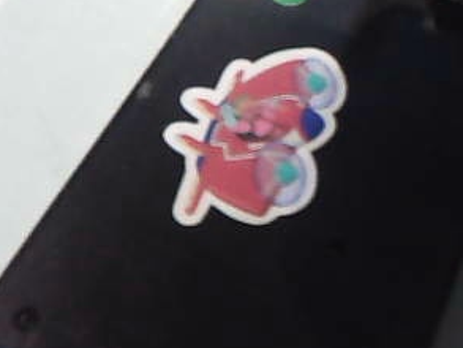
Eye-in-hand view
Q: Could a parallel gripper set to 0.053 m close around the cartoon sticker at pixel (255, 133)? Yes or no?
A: Yes
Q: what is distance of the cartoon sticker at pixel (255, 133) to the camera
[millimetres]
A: Approximately 155 mm
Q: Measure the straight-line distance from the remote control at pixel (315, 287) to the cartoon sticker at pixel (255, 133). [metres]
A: Approximately 0.035 m
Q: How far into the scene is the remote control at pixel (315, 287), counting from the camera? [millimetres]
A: Approximately 144 mm
